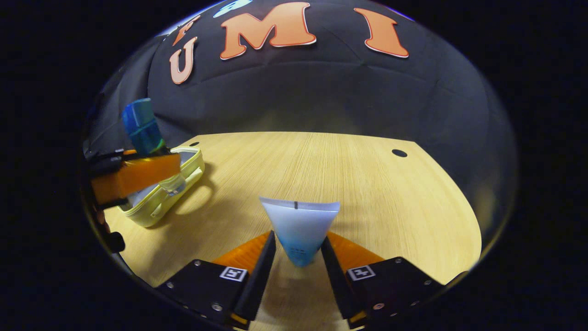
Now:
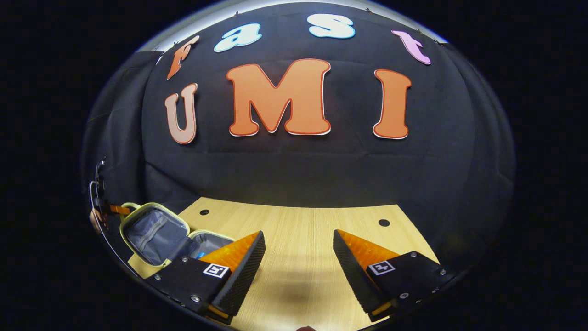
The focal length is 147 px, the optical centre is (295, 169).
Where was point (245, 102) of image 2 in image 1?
[235, 34]
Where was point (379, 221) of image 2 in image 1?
[393, 151]
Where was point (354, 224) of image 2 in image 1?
[360, 149]
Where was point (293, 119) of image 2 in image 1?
[277, 36]
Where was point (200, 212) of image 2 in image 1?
[191, 144]
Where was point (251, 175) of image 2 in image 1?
[240, 96]
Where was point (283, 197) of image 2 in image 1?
[274, 118]
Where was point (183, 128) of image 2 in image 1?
[182, 70]
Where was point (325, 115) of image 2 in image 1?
[309, 30]
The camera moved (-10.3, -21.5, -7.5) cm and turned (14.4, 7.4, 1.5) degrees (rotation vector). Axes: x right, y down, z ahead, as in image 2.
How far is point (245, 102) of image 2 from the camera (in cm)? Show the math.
In image 1: (235, 34)
Lens distortion: too large to triangulate
Depth by eye ≈ 43.7 cm
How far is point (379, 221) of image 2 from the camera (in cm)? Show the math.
In image 1: (393, 151)
Lens distortion: too large to triangulate
Depth by eye ≈ 51.3 cm
